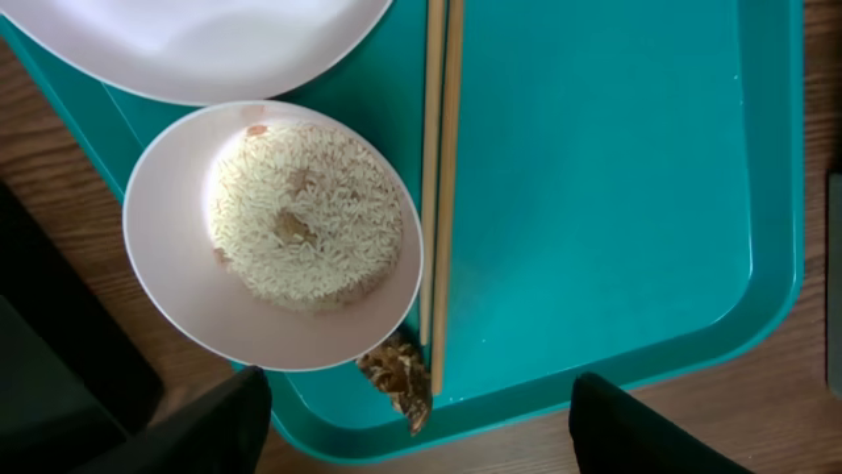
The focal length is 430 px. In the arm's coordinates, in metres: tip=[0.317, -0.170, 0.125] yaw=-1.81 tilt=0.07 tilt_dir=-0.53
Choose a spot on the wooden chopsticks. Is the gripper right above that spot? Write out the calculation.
Wooden chopsticks: pixel (441, 184)
Going straight down, the gripper lands at: (416, 239)
Offset right in the image ≈ 0.012 m
Offset up in the image ≈ 0.013 m
Image right, in the arm's axes = (cos(yaw), sin(yaw)) = (cos(-1.81), sin(-1.81)) = (-0.237, -0.972)
Image up, in the arm's axes = (-sin(yaw), cos(yaw)) = (0.972, -0.237)
Move = offset right · image right + offset up · image up = 0.012 · (-0.237, -0.972) + 0.013 · (0.972, -0.237) = (0.010, -0.015) m
Target = tip + move = (0.317, -0.170) + (0.010, -0.015) = (0.327, -0.185) m
Length of the move = √(0.010² + (-0.015)²) = 0.018 m
Lined up (within 0.02 m)? 0.018 < 0.02, so yes
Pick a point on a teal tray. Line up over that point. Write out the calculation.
Teal tray: pixel (619, 198)
Going straight down, the gripper lands at: (416, 239)
Offset right in the image ≈ 0.103 m
Offset up in the image ≈ 0.005 m
Image right, in the arm's axes = (cos(yaw), sin(yaw)) = (cos(-1.81), sin(-1.81)) = (-0.237, -0.972)
Image up, in the arm's axes = (-sin(yaw), cos(yaw)) = (0.972, -0.237)
Move = offset right · image right + offset up · image up = 0.103 · (-0.237, -0.972) + 0.005 · (0.972, -0.237) = (-0.020, -0.101) m
Target = tip + move = (0.317, -0.170) + (-0.020, -0.101) = (0.297, -0.271) m
Length of the move = √((-0.020)² + (-0.101)²) = 0.103 m
Lined up before the move (within 0.02 m)? 0.103 ≥ 0.02, so no
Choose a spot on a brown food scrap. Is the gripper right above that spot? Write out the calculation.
Brown food scrap: pixel (400, 379)
Going straight down, the gripper lands at: (416, 239)
Offset right in the image ≈ -0.007 m
Offset up in the image ≈ -0.092 m
Image right, in the arm's axes = (cos(yaw), sin(yaw)) = (cos(-1.81), sin(-1.81)) = (-0.237, -0.972)
Image up, in the arm's axes = (-sin(yaw), cos(yaw)) = (0.972, -0.237)
Move = offset right · image right + offset up · image up = -0.007 · (-0.237, -0.972) + (-0.092) · (0.972, -0.237) = (-0.088, 0.029) m
Target = tip + move = (0.317, -0.170) + (-0.088, 0.029) = (0.229, -0.141) m
Length of the move = √((-0.088)² + 0.029²) = 0.093 m
Lined up (within 0.02 m)? 0.093 ≥ 0.02, so no
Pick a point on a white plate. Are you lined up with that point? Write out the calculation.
White plate: pixel (198, 46)
Going straight down, the gripper lands at: (416, 239)
Offset right in the image ≈ -0.092 m
Offset up in the image ≈ 0.073 m
Image right, in the arm's axes = (cos(yaw), sin(yaw)) = (cos(-1.81), sin(-1.81)) = (-0.237, -0.972)
Image up, in the arm's axes = (-sin(yaw), cos(yaw)) = (0.972, -0.237)
Move = offset right · image right + offset up · image up = -0.092 · (-0.237, -0.972) + 0.073 · (0.972, -0.237) = (0.093, 0.072) m
Target = tip + move = (0.317, -0.170) + (0.093, 0.072) = (0.410, -0.098) m
Length of the move = √(0.093² + 0.072²) = 0.118 m
Lined up (within 0.02 m)? 0.118 ≥ 0.02, so no
